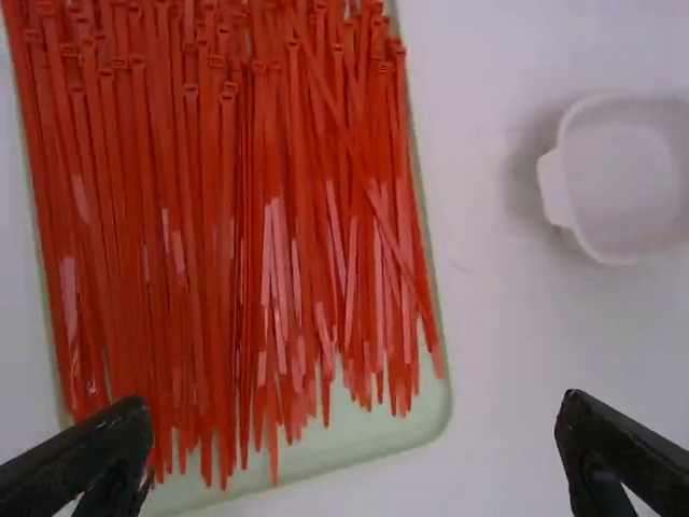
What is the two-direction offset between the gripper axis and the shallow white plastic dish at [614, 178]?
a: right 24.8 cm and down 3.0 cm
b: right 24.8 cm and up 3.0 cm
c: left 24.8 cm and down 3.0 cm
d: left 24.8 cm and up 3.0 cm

a

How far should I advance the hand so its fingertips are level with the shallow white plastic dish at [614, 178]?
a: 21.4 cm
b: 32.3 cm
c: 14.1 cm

b

